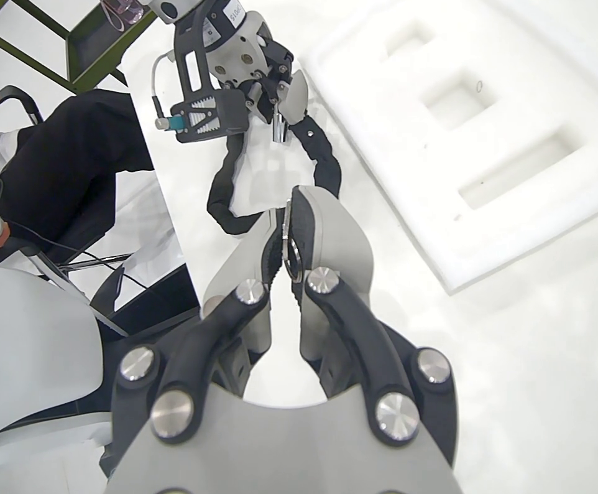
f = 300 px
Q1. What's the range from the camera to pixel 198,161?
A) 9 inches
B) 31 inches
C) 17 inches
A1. C)

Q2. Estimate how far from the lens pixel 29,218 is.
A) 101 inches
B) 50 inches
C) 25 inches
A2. C)

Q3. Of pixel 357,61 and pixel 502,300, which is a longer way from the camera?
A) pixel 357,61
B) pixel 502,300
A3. A)

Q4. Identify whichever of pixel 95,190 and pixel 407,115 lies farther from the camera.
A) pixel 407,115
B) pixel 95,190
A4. B)

